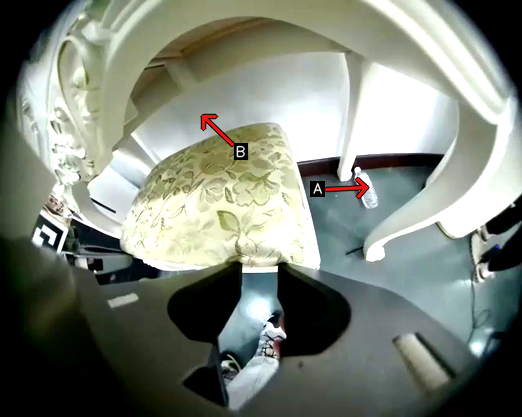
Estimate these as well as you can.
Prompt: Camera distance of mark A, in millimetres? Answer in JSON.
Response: {"answer_mm": 478}

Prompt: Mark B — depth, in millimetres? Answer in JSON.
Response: {"answer_mm": 379}

